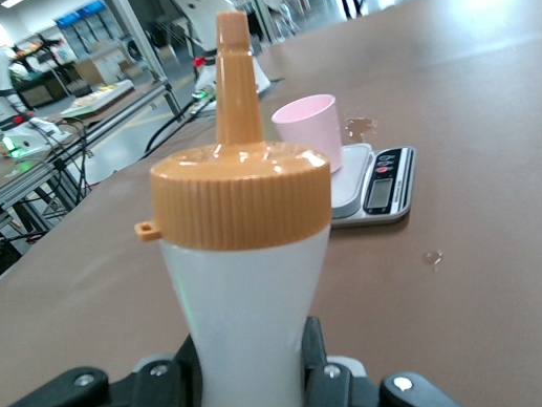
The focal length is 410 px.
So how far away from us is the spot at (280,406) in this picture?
It's about 11.9 cm away.
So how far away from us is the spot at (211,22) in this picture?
It's about 96.8 cm away.
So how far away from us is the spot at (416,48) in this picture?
It's about 89.9 cm away.
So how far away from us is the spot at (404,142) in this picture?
It's about 57.0 cm away.
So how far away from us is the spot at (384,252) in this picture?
It's about 40.2 cm away.
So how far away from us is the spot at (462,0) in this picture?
It's about 111.7 cm away.
